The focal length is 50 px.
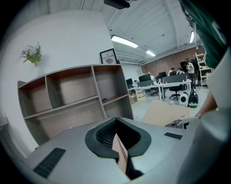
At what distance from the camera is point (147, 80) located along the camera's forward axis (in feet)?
7.294

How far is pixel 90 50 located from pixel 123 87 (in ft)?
1.682

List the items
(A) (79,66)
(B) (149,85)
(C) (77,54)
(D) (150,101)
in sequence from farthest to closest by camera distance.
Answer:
(D) (150,101) → (B) (149,85) → (C) (77,54) → (A) (79,66)

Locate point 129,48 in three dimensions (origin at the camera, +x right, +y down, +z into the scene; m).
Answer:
(0.698, -2.317, 2.396)

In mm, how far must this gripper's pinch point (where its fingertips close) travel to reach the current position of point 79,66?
368

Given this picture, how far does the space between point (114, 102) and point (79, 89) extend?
1.143 feet

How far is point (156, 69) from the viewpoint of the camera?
400.7cm

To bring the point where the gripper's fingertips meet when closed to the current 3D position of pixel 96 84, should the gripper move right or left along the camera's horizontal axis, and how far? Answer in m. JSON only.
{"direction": "left", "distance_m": 0.134}

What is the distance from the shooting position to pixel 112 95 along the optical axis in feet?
1.819

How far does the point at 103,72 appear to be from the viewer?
20.13 inches

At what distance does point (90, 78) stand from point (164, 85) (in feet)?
7.680

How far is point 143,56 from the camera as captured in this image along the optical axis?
3.552 meters

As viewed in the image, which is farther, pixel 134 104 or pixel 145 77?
pixel 134 104

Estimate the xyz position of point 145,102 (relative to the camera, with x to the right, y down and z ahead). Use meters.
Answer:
(1.478, 0.540, 2.486)

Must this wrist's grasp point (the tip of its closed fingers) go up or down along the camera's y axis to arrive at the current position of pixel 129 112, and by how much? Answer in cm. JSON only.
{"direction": "down", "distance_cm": 16.5}

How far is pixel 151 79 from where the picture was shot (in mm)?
2088

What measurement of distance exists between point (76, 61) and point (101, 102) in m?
0.425

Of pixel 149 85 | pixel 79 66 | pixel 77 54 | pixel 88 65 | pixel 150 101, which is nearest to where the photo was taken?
pixel 79 66

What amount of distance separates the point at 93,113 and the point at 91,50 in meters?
0.618

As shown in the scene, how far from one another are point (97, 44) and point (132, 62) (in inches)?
169.05

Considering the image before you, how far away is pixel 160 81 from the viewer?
6.707ft

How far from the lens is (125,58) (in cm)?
349.2

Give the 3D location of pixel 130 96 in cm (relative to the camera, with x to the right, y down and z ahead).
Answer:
(82.4, 25.3, 308.3)

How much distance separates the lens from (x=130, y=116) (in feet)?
1.799

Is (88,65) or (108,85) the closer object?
(88,65)

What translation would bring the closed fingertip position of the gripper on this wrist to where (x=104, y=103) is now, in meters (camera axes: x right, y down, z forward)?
(-0.089, 0.030, 0.260)

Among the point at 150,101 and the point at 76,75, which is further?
the point at 150,101
